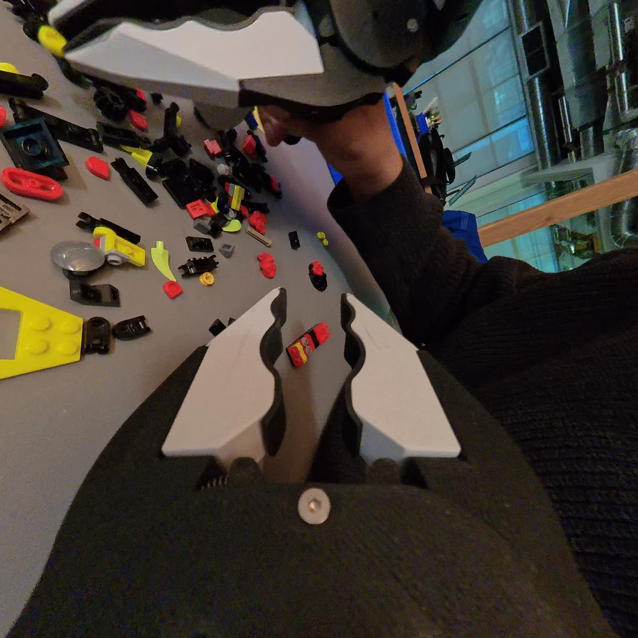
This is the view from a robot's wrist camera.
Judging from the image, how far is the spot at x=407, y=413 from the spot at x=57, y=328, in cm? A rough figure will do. around 12 cm
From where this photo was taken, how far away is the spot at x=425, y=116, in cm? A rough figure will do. around 218 cm
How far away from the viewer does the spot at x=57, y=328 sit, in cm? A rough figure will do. around 10 cm
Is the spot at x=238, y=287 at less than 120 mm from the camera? nope
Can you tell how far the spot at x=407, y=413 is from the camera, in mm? around 72 mm
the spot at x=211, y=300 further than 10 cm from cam yep
